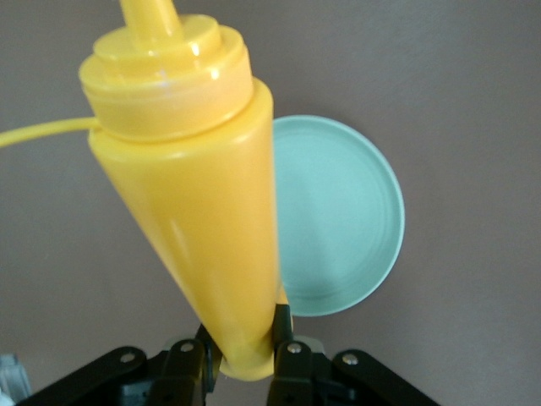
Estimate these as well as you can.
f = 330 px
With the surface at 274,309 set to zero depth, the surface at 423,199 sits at 176 mm.
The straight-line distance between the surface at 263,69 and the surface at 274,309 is 275 mm.
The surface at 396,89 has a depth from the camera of 305 mm.
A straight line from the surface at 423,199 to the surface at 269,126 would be 275 mm long.
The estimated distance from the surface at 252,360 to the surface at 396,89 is 272 mm.
